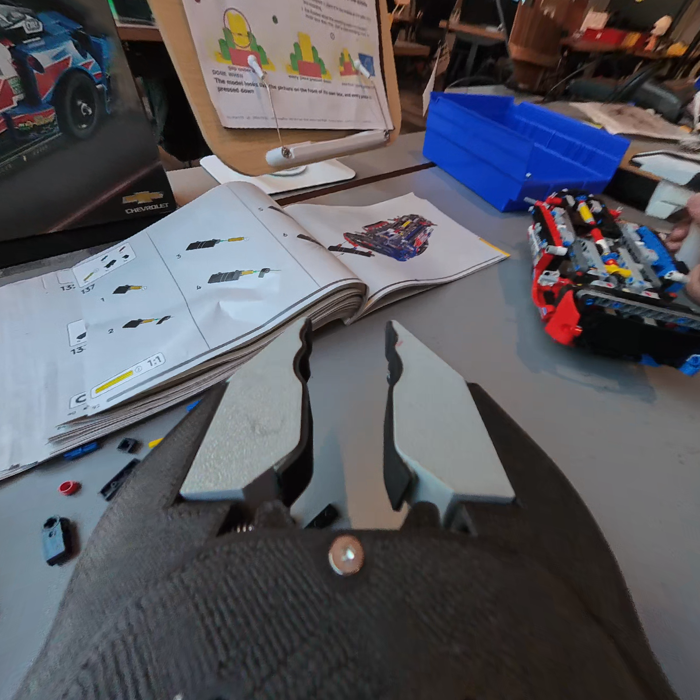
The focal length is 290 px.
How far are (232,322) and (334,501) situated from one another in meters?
0.145

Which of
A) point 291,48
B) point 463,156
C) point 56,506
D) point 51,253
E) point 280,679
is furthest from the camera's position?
point 463,156

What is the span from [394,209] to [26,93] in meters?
0.398

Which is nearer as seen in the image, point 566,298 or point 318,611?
point 318,611

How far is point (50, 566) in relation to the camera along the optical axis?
14.8 cm

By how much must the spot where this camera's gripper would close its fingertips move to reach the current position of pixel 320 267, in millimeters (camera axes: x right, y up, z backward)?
(-25, 54, -93)

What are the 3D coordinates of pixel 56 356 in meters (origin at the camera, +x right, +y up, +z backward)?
(-0.221, -0.005, -0.221)

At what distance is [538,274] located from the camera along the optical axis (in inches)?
12.23

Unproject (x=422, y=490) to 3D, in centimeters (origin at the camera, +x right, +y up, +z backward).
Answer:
(1.7, -3.2, -6.7)

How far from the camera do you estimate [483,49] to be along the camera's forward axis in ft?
8.684

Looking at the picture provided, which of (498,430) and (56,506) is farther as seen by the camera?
(56,506)

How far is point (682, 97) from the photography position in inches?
24.69

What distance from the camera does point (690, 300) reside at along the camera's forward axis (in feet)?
1.102

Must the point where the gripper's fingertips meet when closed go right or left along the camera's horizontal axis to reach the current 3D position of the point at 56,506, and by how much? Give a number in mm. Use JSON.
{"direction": "left", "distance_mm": 165}

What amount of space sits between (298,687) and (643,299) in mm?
332

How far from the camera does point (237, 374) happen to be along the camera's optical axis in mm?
97

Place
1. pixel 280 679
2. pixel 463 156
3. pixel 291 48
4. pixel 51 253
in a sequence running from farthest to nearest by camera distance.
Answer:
1. pixel 463 156
2. pixel 291 48
3. pixel 51 253
4. pixel 280 679

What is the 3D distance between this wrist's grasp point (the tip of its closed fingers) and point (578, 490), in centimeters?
20.1

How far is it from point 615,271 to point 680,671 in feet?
0.924

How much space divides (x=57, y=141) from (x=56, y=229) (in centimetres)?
8.9

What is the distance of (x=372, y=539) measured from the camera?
0.052 meters

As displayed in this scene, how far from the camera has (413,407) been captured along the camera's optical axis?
0.085 meters

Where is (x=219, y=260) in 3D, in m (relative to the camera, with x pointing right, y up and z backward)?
(-0.115, 0.079, -0.257)

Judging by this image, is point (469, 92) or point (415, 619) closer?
point (415, 619)

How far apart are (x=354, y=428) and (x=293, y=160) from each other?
1.079ft

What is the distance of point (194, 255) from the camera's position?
0.874 ft

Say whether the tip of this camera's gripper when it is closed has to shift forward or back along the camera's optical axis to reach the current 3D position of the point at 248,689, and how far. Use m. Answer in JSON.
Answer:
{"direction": "back", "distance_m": 0.115}
